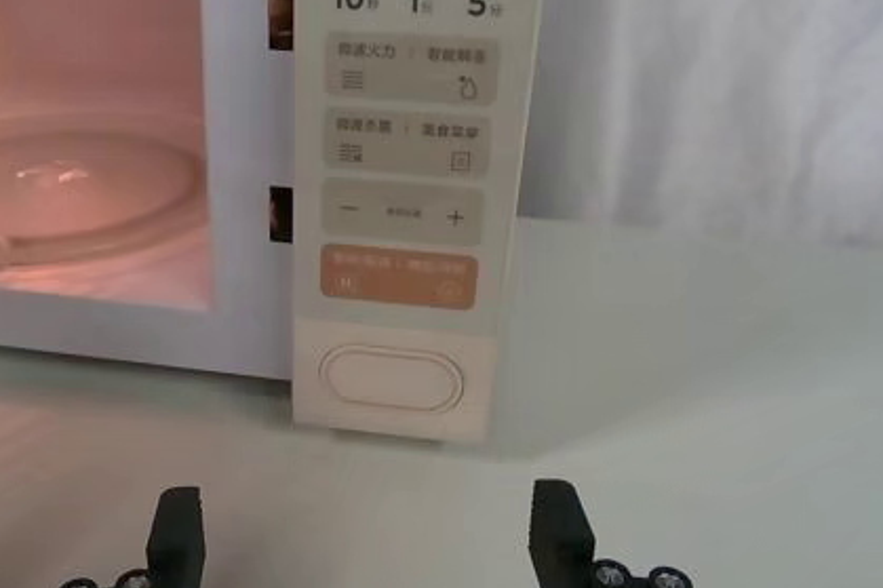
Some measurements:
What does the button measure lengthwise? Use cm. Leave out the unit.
6
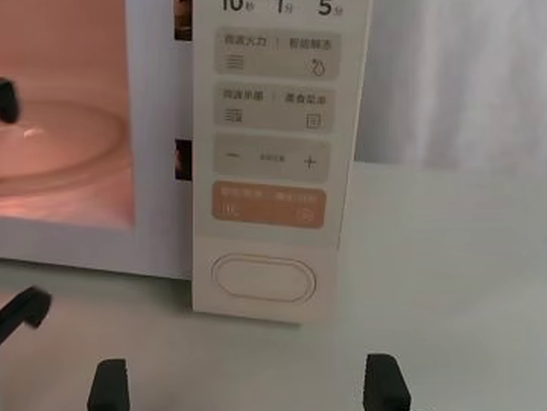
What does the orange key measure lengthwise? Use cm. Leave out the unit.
6
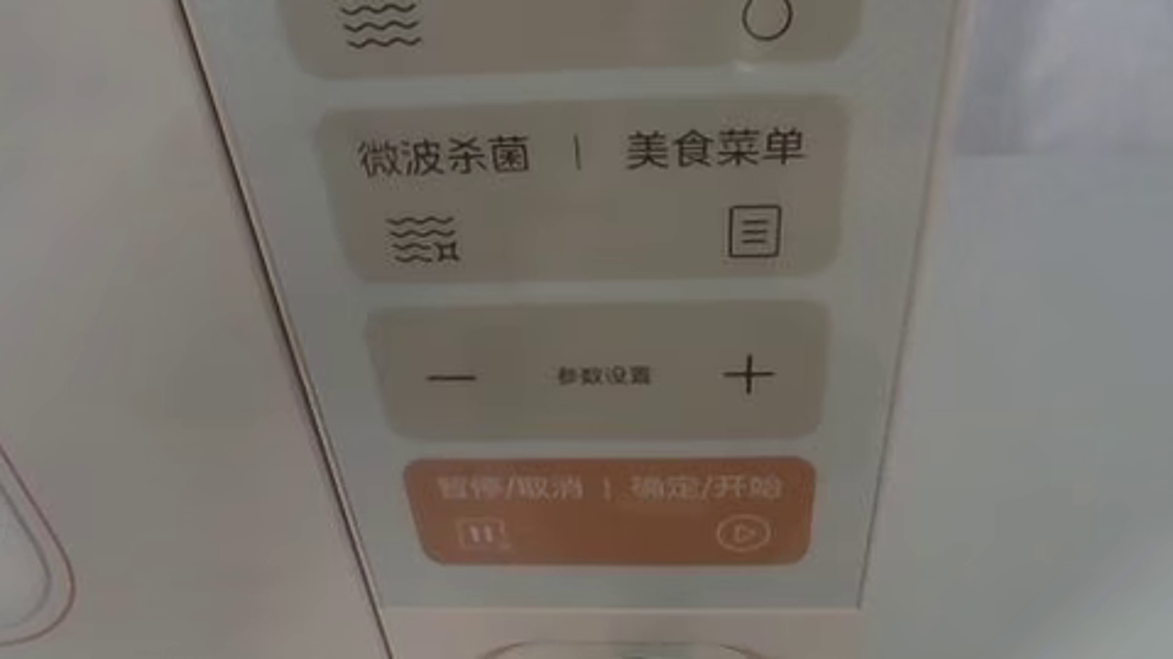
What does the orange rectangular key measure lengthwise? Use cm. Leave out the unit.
6
